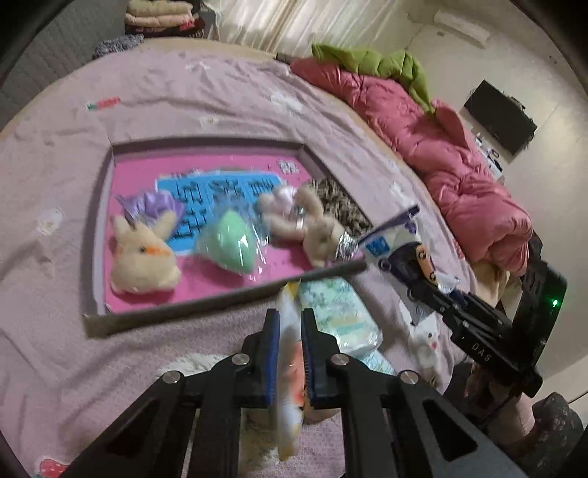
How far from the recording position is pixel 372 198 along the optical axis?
37.4 cm

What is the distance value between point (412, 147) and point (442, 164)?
0.427ft

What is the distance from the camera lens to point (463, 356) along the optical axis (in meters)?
0.298

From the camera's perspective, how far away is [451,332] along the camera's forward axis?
29.0cm

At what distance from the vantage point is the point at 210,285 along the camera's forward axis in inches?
7.11

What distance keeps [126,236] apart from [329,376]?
0.160m

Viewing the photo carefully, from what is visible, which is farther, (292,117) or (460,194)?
(460,194)

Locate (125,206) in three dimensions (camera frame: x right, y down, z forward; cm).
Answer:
(-14.4, -4.4, 15.3)

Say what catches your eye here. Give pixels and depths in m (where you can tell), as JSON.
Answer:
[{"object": "green wrapped sponge", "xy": [232, 243], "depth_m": 0.170}, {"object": "shallow box", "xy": [96, 235]}, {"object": "beige plush", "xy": [312, 228], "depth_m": 0.218}, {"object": "cream bunny plush", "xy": [142, 254], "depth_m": 0.134}, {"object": "yellow-and-white soft packet", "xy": [289, 382], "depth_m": 0.106}]

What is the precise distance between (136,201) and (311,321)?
172 mm

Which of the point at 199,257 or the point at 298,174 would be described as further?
the point at 298,174

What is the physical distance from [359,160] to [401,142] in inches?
15.97

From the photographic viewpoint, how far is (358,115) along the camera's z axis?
0.767 meters

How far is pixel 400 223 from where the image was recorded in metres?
0.179

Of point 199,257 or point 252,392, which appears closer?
point 252,392

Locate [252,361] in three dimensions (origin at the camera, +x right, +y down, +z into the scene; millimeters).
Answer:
(-15, 40, 78)

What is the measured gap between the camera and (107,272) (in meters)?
0.142

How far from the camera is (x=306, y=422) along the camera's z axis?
151 millimetres
